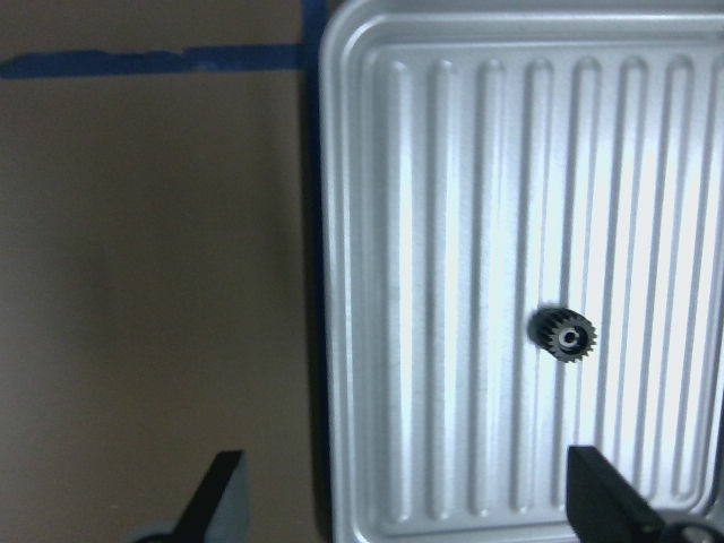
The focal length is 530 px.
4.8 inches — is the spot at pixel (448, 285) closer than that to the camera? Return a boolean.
False

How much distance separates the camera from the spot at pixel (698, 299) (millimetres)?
About 238 millimetres

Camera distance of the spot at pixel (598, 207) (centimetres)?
About 22.7 centimetres

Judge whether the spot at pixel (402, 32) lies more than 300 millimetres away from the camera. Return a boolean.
False

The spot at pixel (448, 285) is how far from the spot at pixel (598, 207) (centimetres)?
About 7.3 centimetres

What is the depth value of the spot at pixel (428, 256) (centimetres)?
About 22.6 centimetres

